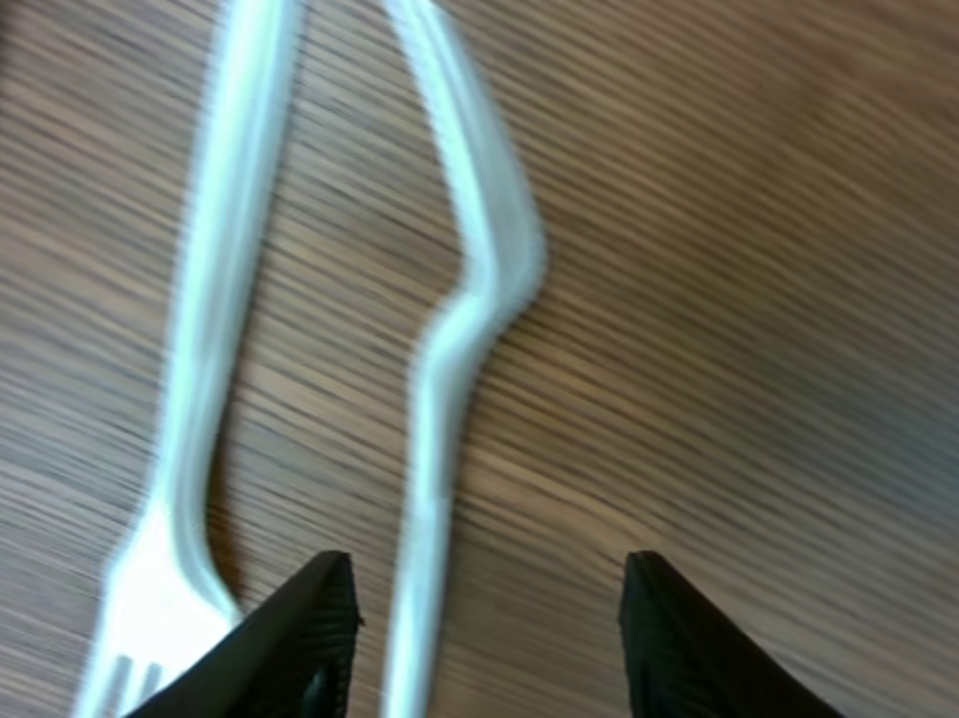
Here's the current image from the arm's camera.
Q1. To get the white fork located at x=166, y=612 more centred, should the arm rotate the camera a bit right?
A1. No

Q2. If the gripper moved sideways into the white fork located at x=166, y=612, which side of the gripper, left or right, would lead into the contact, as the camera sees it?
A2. Left

